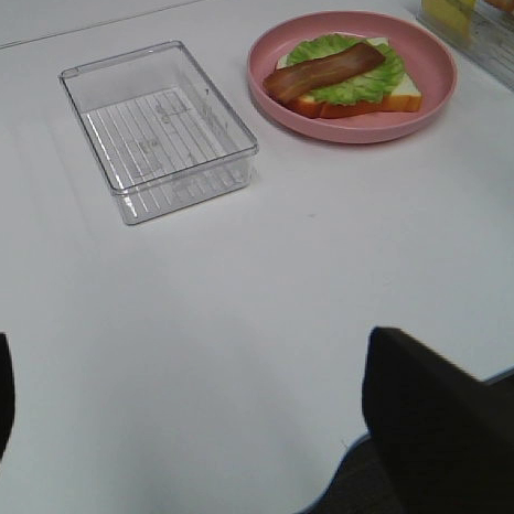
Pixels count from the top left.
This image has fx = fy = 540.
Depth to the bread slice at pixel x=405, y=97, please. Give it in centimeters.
53.5 cm.
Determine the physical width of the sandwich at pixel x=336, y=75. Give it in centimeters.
14.0 cm.
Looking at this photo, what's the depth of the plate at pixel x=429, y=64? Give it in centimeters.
57.5 cm.
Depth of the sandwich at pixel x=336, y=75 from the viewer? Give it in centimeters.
54.5 cm.
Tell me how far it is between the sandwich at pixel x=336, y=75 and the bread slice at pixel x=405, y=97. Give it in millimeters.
69 mm.
